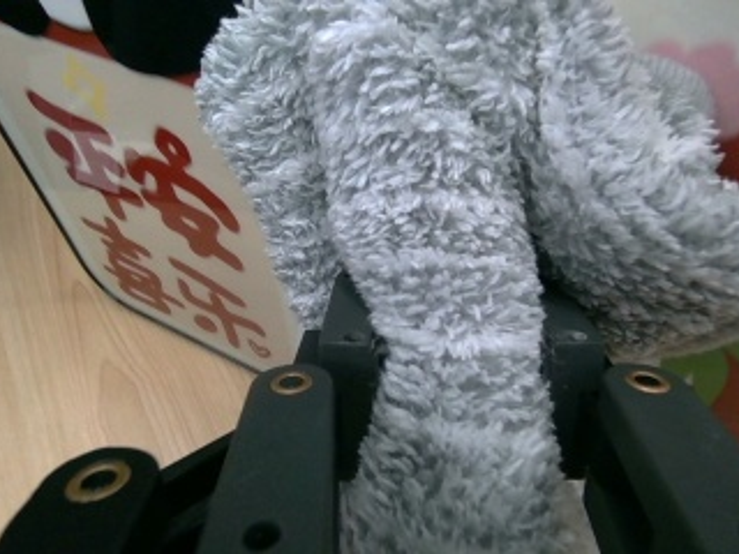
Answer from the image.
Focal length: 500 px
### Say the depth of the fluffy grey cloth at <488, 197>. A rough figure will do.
8cm.

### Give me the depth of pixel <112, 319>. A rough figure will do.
29cm.

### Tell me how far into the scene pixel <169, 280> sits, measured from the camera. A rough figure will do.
23cm.

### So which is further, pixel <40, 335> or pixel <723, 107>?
Pixel <40, 335>.

